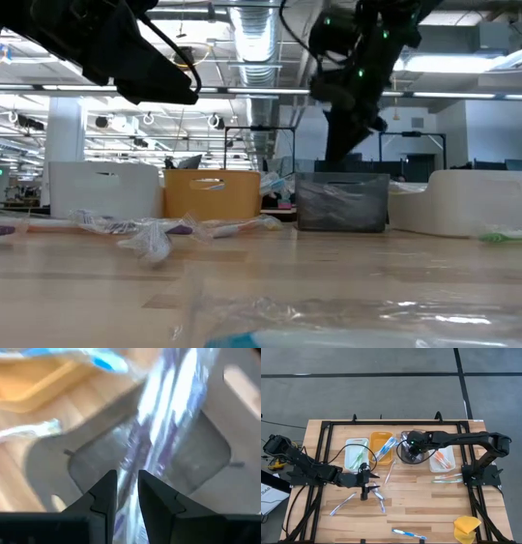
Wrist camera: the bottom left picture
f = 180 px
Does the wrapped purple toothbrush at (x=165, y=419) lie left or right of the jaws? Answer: right
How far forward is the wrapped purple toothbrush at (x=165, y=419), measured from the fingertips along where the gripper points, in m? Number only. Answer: 0.059
